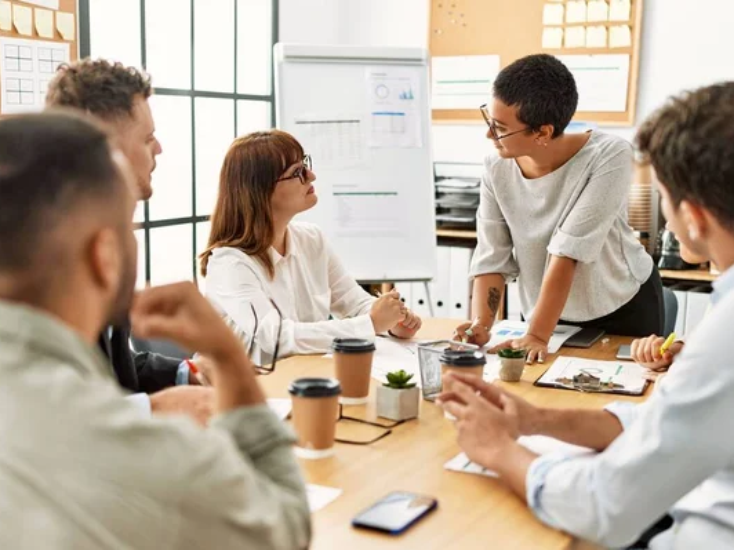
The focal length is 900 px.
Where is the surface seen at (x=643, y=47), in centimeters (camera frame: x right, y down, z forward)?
(138, -113, 448)

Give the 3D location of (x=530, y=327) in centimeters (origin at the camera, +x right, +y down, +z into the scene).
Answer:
(43, 14, 236)

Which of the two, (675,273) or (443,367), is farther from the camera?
(675,273)

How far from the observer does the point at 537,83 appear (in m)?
2.51

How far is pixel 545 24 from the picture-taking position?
4.64 meters

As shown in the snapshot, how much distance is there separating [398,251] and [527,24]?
5.31ft

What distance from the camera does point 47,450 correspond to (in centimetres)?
77

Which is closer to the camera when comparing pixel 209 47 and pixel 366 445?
pixel 366 445

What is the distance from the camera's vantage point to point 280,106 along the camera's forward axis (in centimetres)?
373

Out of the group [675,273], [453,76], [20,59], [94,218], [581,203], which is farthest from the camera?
[453,76]

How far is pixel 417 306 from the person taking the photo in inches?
194

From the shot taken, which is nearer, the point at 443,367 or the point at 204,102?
the point at 443,367

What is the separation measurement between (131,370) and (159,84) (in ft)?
7.77

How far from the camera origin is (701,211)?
1294mm

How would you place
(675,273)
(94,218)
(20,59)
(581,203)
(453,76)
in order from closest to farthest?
(94,218) → (581,203) → (20,59) → (675,273) → (453,76)

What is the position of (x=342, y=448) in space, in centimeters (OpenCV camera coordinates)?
(-4, 30, 154)

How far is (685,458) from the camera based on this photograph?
1.18 meters

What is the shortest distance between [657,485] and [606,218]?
1.46 m

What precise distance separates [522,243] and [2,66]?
1.80 meters

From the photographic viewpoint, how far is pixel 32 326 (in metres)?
0.80

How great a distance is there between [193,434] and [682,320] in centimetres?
369

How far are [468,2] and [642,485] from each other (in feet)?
13.3

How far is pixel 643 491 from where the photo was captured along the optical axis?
119 centimetres
